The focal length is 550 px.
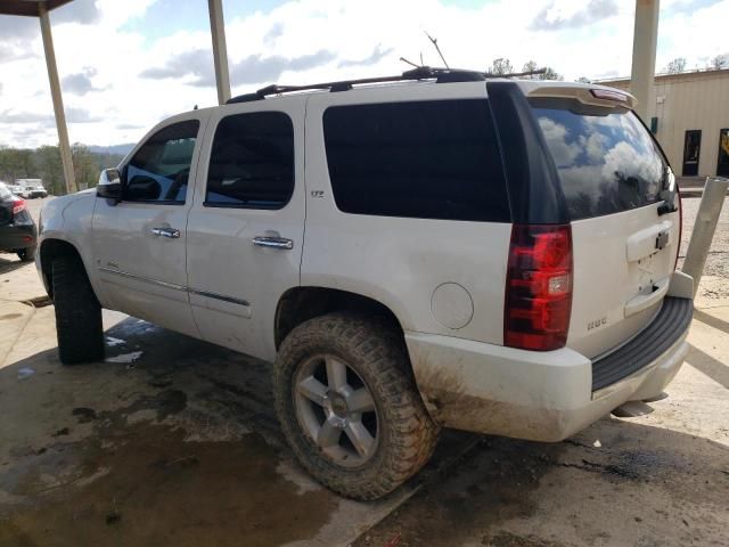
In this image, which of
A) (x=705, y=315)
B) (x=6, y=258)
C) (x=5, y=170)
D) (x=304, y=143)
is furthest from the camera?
(x=5, y=170)

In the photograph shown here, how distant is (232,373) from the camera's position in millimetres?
4371

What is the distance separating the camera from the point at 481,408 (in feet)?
7.45

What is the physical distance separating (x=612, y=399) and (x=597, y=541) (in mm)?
642

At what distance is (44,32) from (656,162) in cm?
1496

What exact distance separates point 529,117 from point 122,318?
5.21m

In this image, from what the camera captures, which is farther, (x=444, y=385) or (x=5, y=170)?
(x=5, y=170)

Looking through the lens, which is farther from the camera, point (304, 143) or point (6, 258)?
point (6, 258)

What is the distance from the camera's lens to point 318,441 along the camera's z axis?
9.29ft

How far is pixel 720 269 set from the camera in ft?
22.7

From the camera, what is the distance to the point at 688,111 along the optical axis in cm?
2447

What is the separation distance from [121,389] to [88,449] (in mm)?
894

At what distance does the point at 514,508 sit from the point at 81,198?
12.5 ft

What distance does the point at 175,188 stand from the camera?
3.58 metres

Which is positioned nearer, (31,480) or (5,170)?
(31,480)

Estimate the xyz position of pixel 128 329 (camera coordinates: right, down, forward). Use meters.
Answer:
(-2.40, 0.57, 5.61)

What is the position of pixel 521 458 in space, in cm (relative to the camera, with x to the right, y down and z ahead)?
(86, 102, 305)

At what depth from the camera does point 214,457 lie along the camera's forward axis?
3156 mm

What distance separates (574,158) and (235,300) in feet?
6.34

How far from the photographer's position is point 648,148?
2.93 metres

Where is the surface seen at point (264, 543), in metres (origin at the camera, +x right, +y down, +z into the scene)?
(-0.44, 1.20, 2.46)

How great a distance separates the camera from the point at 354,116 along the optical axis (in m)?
2.63

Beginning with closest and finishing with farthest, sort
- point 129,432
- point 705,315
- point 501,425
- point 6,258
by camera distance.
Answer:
point 501,425
point 129,432
point 705,315
point 6,258
